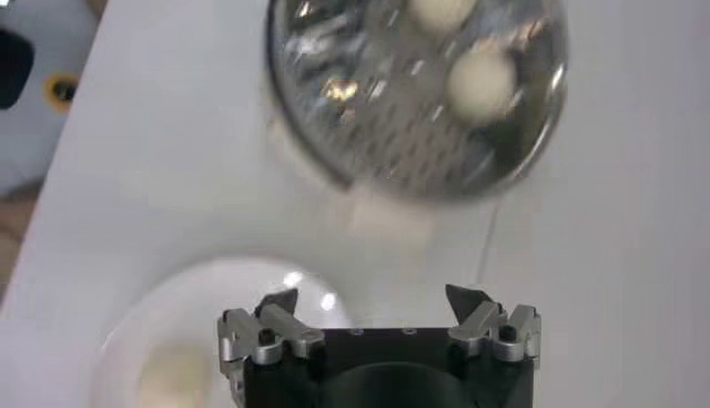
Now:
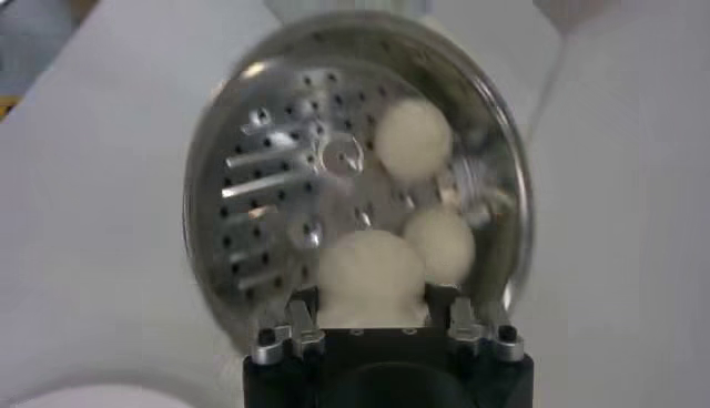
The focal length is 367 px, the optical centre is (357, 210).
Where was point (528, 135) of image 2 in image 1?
out of view
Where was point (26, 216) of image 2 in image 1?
[128, 137]
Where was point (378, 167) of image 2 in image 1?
[418, 24]
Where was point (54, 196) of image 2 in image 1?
[145, 117]
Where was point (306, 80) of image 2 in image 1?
out of view
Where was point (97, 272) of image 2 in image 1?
[194, 176]
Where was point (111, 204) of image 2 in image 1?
[190, 117]
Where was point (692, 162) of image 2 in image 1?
out of view
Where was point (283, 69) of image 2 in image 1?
out of view
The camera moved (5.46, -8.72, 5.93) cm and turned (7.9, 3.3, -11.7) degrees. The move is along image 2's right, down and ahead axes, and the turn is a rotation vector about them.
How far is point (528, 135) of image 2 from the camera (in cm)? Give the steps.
In image 1: out of view, so can't triangulate
Depth ≈ 64.9 cm
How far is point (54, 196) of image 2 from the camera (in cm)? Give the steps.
In image 1: (145, 117)
Lens distortion: small
With the camera's turn undone = (145, 117) rotated by (-7.9, -3.3, 11.7) degrees = (142, 124)
Shift in x = 142 - 54 = 88 px
Pixels from centre = 142 - 357 = -215 px
Depth = (focal length × move right - pixels from centre × move ahead) / shift = (367 × 5.46 - (-215) × 5.93) / 88 = (2003.82 - (-1274.95)) / 88 = 3278.77 / 88 = 37.3 cm
